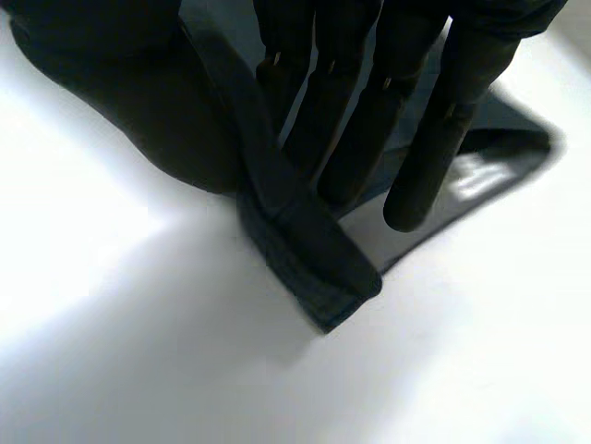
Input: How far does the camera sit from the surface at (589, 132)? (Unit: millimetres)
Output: about 456 millimetres
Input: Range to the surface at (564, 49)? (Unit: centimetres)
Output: about 59.0 centimetres
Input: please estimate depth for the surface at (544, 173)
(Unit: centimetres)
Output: about 35.4 centimetres
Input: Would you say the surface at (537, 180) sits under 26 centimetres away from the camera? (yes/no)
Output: no
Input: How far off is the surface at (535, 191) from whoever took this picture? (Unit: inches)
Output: about 13.0 inches
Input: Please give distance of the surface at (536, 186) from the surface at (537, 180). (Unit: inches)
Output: about 0.4 inches
